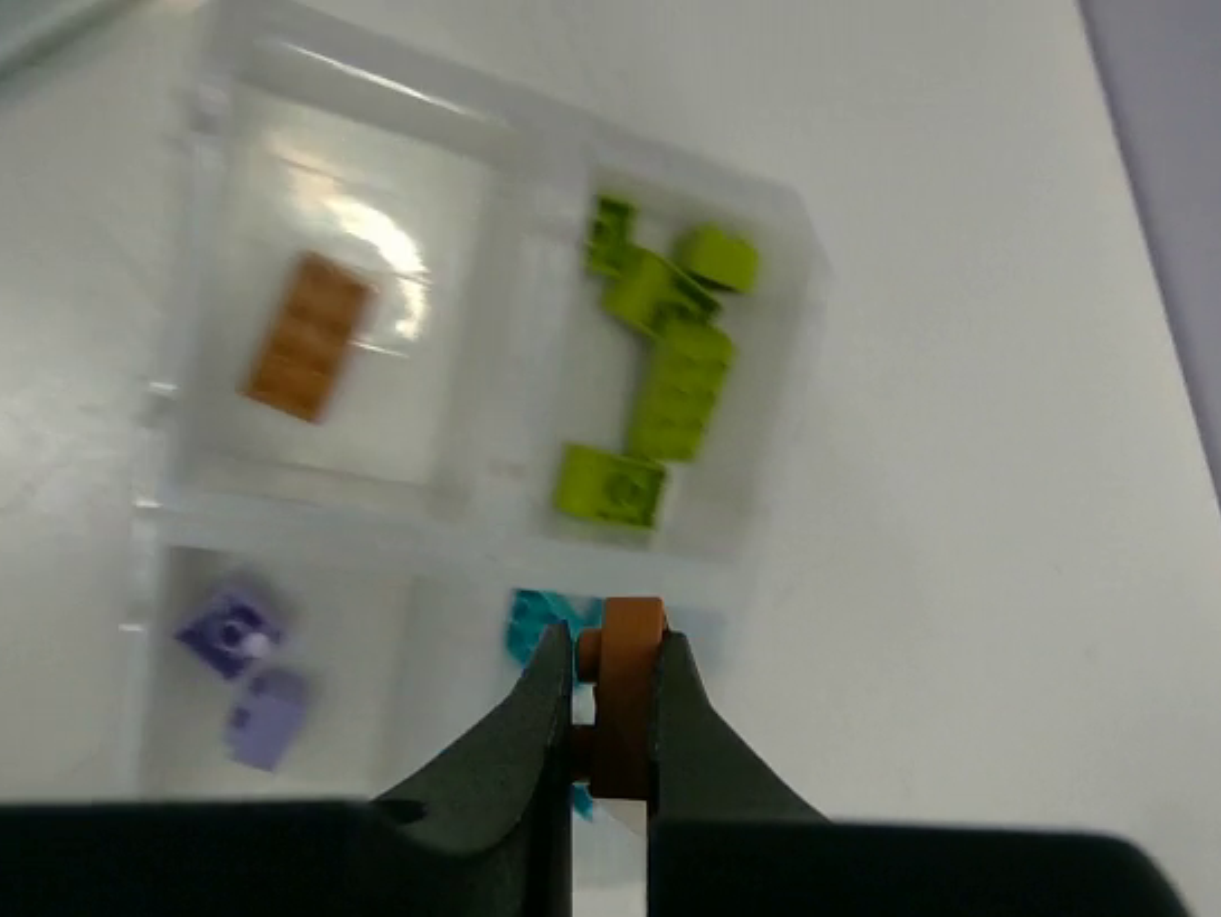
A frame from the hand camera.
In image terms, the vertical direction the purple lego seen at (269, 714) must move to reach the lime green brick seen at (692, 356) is up.
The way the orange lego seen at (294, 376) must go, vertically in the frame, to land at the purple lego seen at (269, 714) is down.
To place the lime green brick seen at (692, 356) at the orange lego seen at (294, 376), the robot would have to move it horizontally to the left in the image.
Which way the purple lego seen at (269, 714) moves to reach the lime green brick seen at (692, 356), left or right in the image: right.
